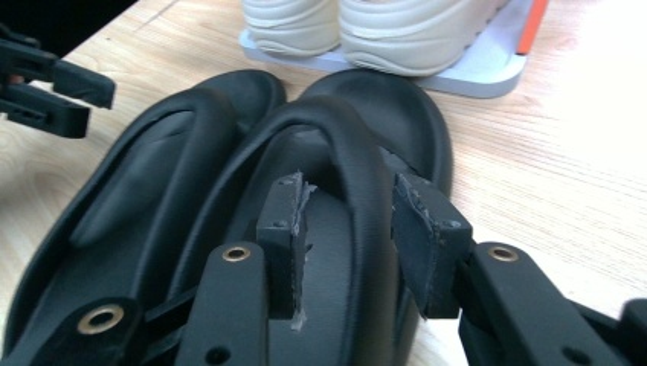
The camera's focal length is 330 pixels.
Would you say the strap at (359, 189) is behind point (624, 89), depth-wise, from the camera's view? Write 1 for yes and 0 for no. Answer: 0
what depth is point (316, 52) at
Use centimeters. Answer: roughly 26.0 cm
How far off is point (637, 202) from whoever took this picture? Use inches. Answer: roughly 6.3 in
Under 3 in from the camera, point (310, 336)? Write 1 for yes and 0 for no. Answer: 0
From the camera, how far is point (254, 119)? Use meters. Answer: roughly 0.232 m
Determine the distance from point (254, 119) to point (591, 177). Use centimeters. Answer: roughly 20.1 cm
